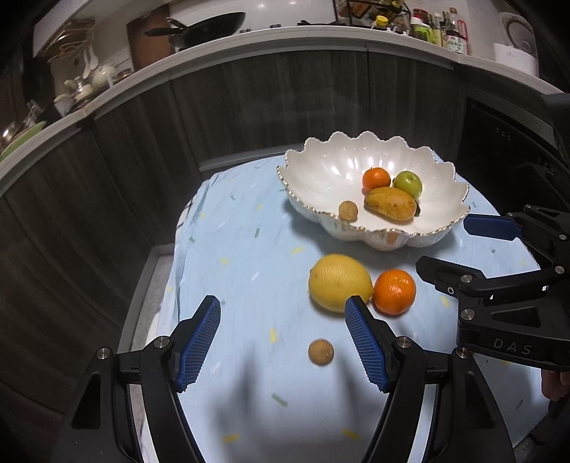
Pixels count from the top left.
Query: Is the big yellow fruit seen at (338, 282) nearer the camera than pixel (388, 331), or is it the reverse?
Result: I'd say pixel (388, 331).
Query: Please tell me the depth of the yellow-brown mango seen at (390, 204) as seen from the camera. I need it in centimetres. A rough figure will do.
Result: I'd estimate 26 centimetres.
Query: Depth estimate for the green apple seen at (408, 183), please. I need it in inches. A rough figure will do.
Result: Roughly 11 inches.
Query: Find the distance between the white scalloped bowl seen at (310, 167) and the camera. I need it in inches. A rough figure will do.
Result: I'd estimate 14 inches.
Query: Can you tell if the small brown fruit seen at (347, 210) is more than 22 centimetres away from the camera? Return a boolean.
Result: true
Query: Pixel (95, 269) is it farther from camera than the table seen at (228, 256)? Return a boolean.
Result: true
